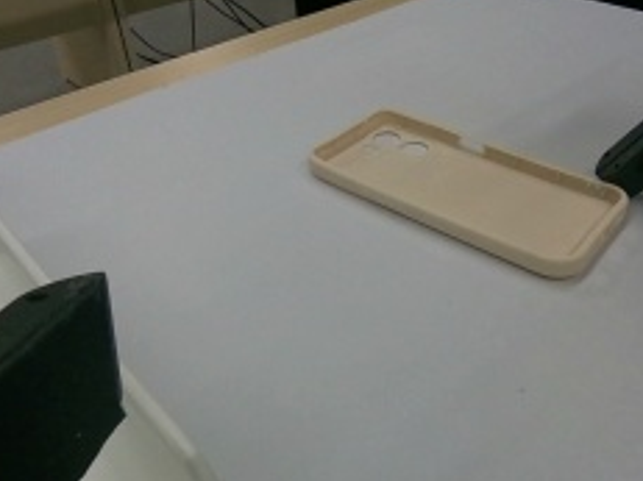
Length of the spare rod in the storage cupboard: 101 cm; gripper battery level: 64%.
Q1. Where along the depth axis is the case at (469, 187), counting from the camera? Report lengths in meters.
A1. 0.34 m

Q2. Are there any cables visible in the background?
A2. Yes, some dark cables are visible in the background.

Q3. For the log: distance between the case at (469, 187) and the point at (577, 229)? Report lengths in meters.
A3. 0.06 m

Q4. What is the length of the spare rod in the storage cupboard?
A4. 101 cm

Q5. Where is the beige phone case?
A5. The beige phone case is lying on the white tabletop, next to the dark gripper finger on the right.

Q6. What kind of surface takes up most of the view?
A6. A plain white tabletop with a wooden edge

